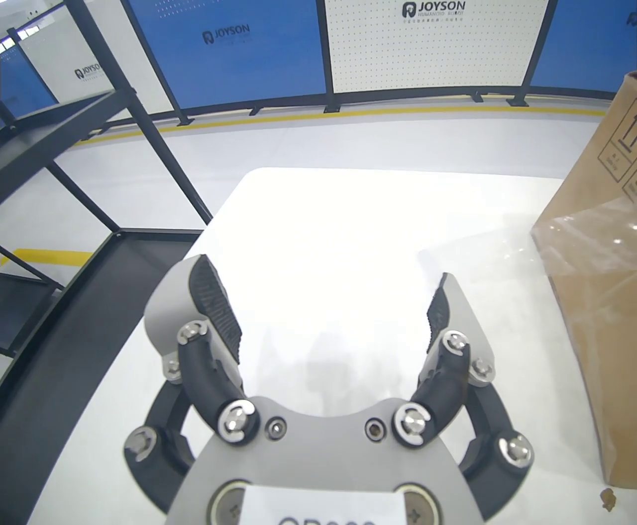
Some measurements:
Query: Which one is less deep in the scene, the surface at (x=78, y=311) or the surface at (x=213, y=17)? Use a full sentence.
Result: The surface at (x=78, y=311) and the surface at (x=213, y=17) differ in depth, and the closer of them is the surface at (x=78, y=311).
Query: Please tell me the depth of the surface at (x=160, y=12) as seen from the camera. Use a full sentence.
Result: The estimated depth of the surface at (x=160, y=12) from the camera is 1.58 m.
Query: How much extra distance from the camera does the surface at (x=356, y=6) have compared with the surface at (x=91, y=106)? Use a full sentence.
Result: The range offset of the surface at (x=356, y=6) beyond the surface at (x=91, y=106) is 1.19 m.
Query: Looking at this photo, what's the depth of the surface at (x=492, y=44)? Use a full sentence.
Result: In camera coordinates, the surface at (x=492, y=44) has a depth of 1.51 m.
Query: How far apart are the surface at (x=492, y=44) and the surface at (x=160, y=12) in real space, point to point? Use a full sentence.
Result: The surface at (x=492, y=44) and the surface at (x=160, y=12) are 2.43 m apart.
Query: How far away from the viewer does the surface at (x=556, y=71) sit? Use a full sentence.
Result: The surface at (x=556, y=71) sits 1.52 m from the camera.
